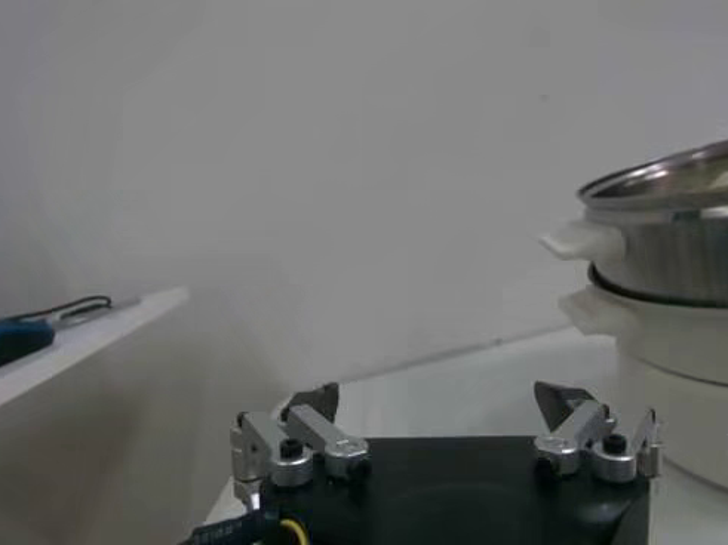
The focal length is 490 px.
[request] Is it the point at (70, 385) or the point at (712, 328) that's closer to the camera?
[reply] The point at (712, 328) sits closer.
[request] Which one's further back, the point at (454, 421) or the point at (98, 510)?
[reply] The point at (98, 510) is the more distant one.
[request] What's the distance from my viewpoint to the point at (651, 259)? Answer in cm.
[reply] It's 30.6 cm away.
[request] If I drew a straight line from the point at (454, 421) to the point at (70, 385), how long would it be? Answer in cm.
[reply] 61.8 cm or so.
